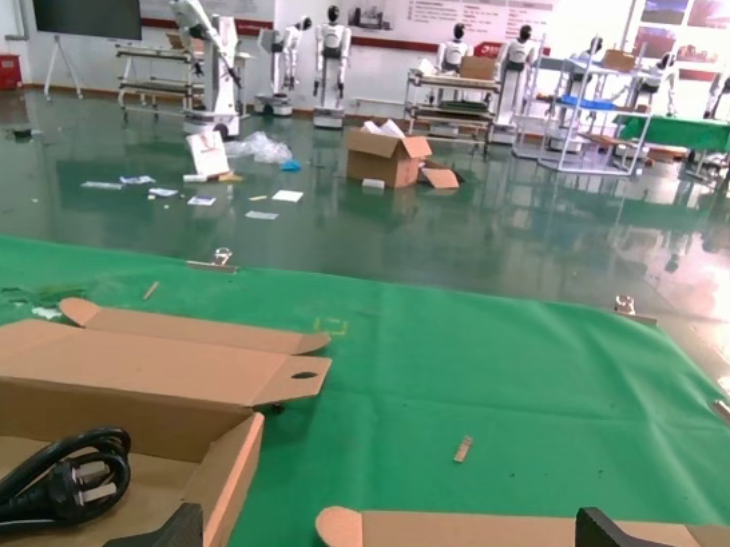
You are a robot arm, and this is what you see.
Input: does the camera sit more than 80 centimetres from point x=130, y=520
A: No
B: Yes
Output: A
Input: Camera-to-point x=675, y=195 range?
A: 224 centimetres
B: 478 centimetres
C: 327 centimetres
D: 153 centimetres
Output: B
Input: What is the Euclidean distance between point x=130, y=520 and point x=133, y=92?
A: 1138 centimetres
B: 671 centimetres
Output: B
